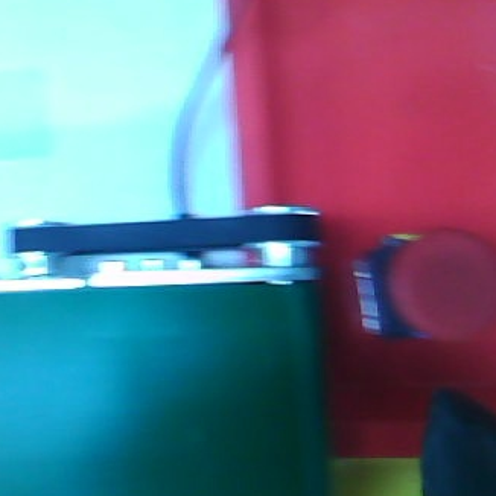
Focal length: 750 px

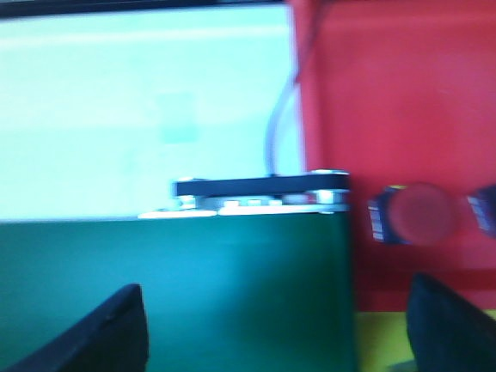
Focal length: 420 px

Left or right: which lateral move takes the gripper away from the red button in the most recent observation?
left
